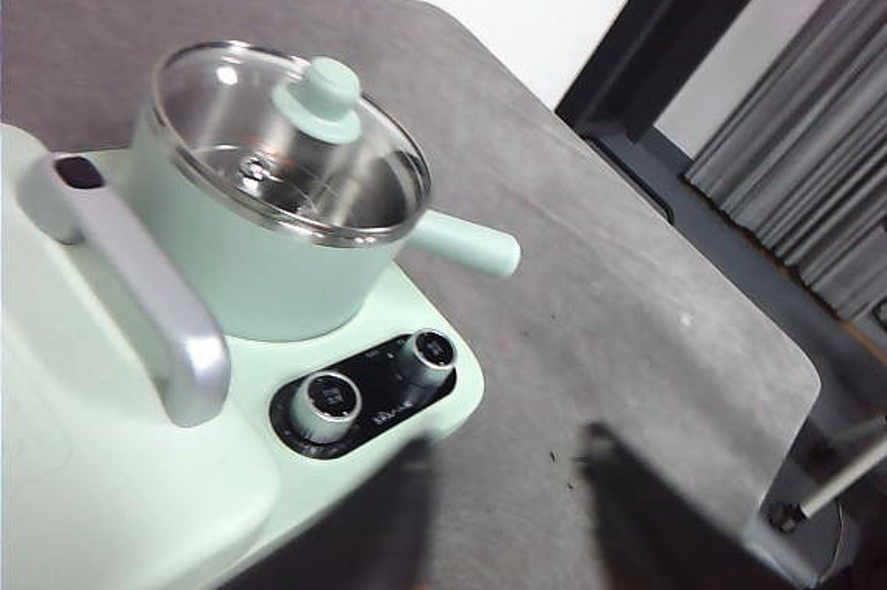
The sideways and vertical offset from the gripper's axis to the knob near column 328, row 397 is 95 millimeters to the left and 115 millimeters down.
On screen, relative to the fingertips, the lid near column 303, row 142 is higher.
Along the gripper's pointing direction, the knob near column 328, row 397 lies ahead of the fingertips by 216 millimeters.
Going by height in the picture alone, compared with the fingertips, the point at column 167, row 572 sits lower.
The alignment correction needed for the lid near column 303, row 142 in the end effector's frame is 112 millimeters to the left and 5 millimeters up.
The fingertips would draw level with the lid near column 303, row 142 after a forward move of 276 millimeters.
